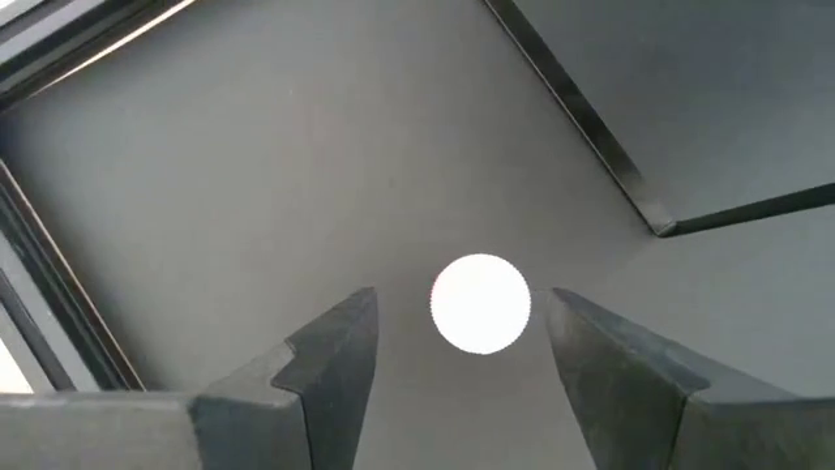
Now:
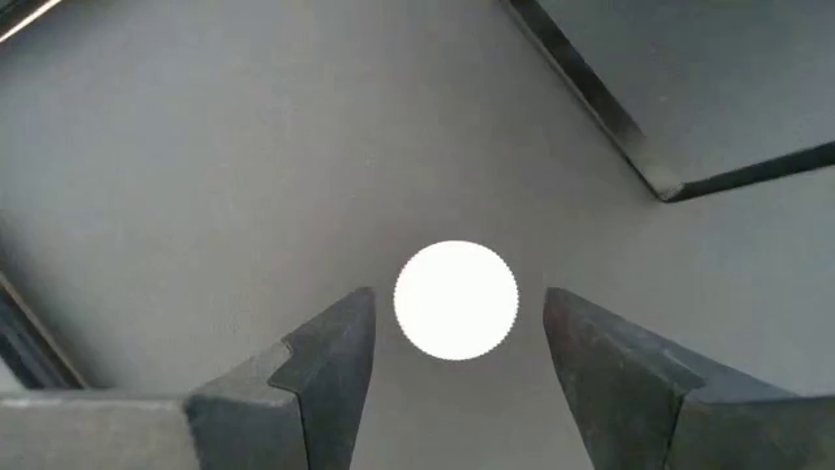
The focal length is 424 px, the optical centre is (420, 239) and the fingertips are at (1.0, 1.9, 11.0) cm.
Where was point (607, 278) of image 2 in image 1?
[606, 298]
